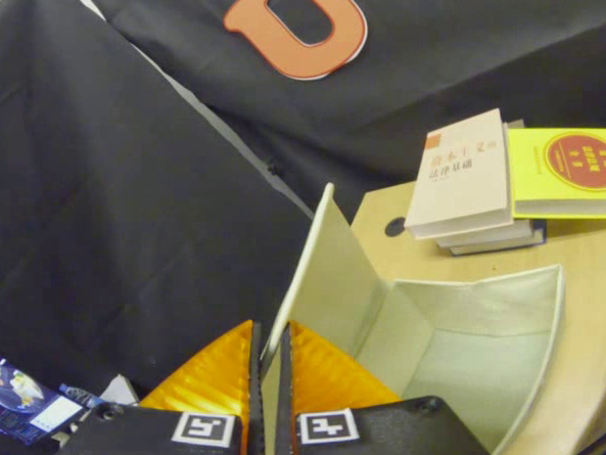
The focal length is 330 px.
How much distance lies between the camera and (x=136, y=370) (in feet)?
2.923

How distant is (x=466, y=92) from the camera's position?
0.588 meters

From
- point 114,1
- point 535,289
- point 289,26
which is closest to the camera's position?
point 535,289

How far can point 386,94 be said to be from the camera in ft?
2.244

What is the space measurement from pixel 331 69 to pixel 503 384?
769mm

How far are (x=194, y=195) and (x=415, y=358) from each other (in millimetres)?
787

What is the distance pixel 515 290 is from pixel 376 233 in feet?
1.555

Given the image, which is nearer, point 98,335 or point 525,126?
point 525,126

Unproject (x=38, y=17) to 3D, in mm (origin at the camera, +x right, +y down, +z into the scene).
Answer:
(-928, -834, 665)

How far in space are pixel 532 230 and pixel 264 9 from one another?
762 mm

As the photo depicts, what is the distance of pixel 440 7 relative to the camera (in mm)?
467

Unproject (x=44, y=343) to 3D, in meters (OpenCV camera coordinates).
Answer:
(-0.774, 0.444, 0.749)

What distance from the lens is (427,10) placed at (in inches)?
19.11

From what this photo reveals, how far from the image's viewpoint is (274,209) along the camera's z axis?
101.8cm

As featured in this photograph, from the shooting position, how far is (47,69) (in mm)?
726

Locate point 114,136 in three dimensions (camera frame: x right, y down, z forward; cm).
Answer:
(-55.7, -30.2, 84.8)

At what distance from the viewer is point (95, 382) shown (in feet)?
2.712

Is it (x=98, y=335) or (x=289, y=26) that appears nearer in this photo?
(x=289, y=26)

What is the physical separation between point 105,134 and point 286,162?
1.864 feet

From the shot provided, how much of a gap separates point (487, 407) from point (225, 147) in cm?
97.6

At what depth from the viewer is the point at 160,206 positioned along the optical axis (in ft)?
2.998

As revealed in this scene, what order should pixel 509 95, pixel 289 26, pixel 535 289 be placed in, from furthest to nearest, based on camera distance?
pixel 289 26, pixel 509 95, pixel 535 289
